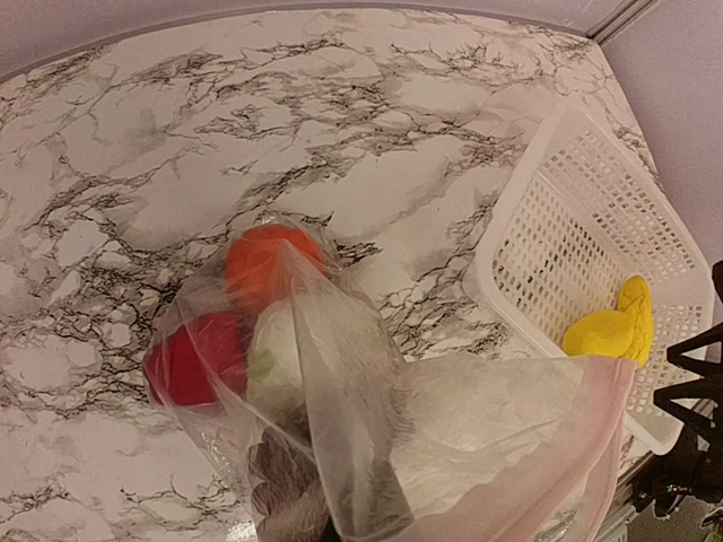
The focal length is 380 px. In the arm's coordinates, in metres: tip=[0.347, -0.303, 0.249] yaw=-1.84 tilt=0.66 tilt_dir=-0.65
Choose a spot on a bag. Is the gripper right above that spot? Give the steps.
Bag: at (277, 366)
Where the gripper would land: (298, 386)
Gap right in the image ~ -0.021 m
Gap up in the image ~ 0.022 m
Image right, in the arm's axes = (cos(yaw), sin(yaw)) = (cos(-1.84), sin(-1.84)) = (-0.266, -0.964)
Image up, in the arm's axes = (-sin(yaw), cos(yaw)) = (0.964, -0.266)
Move = gap right * image right + gap up * image up = -0.021 * (-0.266, -0.964) + 0.022 * (0.964, -0.266) = (0.027, 0.014) m
New position = tip + move = (0.347, -0.303) + (0.027, 0.014) = (0.374, -0.289) m
Length of the move = sqrt(0.027**2 + 0.014**2) = 0.030 m
Lined up (within 0.02 m)? 0.030 >= 0.02, so no
